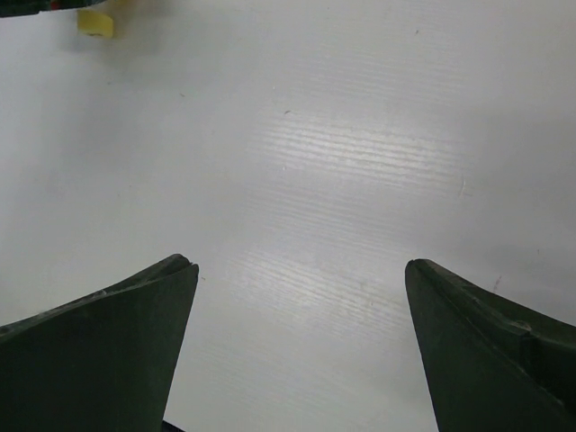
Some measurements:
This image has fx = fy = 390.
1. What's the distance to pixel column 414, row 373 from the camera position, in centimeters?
28.6 centimeters
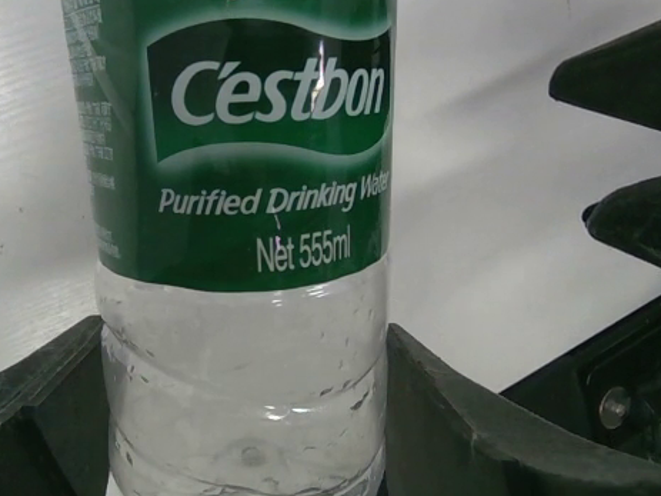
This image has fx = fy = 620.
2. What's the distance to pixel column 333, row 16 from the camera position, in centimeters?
9.1 centimeters
